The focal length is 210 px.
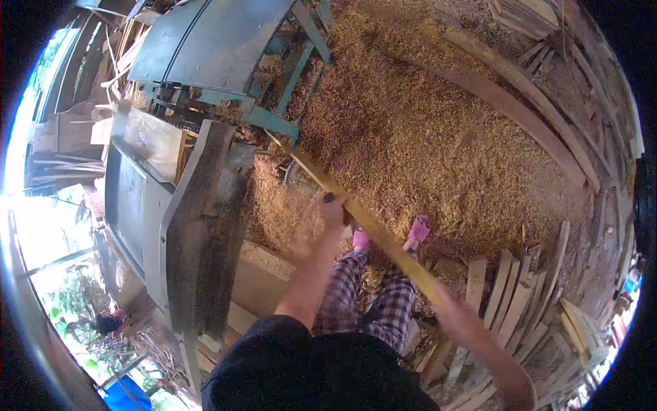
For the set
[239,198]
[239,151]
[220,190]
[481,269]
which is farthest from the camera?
[481,269]

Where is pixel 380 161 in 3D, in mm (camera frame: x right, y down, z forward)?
(272, -236, 1072)

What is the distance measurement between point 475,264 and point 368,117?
1039 mm

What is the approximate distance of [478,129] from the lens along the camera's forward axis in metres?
0.930

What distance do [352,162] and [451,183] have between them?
1.857 feet

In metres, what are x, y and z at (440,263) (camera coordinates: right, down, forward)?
(0.638, 0.324, 1.056)

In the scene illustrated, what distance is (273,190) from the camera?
49.25 inches

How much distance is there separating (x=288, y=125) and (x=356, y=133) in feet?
1.191

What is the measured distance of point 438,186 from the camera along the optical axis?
1030 millimetres

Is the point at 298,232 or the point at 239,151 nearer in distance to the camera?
the point at 239,151

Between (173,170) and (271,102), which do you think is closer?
(173,170)

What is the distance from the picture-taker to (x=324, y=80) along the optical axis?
1010 mm

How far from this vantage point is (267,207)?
4.244 feet

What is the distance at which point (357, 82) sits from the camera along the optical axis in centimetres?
102.7

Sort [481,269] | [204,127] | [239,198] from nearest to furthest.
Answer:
[204,127] < [239,198] < [481,269]

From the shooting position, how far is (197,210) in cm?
37.6

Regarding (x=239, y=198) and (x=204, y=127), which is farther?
(x=239, y=198)

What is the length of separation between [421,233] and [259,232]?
984 mm

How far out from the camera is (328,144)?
3.557 feet

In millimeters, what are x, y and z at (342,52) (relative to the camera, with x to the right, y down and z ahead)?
(76, -846, 936)

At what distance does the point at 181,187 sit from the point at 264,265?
1.059 metres

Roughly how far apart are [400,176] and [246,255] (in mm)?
1066

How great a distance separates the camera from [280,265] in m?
1.291
